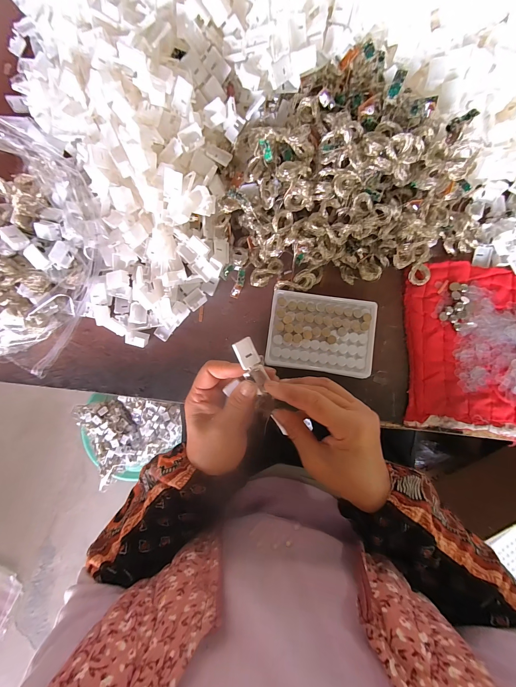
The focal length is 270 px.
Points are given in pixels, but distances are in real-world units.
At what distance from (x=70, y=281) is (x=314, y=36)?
15.19 inches

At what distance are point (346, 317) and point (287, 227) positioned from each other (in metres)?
0.131

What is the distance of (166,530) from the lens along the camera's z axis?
278 millimetres

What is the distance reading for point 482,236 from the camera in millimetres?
363

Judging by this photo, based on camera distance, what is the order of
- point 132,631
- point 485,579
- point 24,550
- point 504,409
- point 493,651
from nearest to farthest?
point 132,631 < point 493,651 < point 485,579 < point 504,409 < point 24,550

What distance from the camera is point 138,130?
11.05 inches

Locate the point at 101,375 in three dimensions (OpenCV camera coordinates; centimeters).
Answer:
(-21.3, 4.3, 36.3)

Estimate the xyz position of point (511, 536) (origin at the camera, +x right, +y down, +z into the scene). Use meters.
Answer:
(0.542, 0.415, 0.605)

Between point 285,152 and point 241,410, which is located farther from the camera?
point 285,152

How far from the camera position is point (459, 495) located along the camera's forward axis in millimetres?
684

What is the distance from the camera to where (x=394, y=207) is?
303 millimetres

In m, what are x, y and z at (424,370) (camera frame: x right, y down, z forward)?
(0.213, 0.035, 0.360)

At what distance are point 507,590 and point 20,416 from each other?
149.6 centimetres

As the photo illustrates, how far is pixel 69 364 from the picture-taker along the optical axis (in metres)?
0.364

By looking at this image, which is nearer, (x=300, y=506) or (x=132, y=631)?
(x=132, y=631)

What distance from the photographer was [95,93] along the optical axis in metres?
0.293

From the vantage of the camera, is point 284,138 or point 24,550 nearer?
point 284,138

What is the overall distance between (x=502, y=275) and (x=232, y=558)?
0.465m

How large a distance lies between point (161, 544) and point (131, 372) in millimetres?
201

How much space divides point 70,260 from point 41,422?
3.788ft

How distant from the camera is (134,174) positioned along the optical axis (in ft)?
0.977

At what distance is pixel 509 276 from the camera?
1.218 ft

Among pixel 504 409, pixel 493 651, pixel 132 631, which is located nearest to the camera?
pixel 132 631
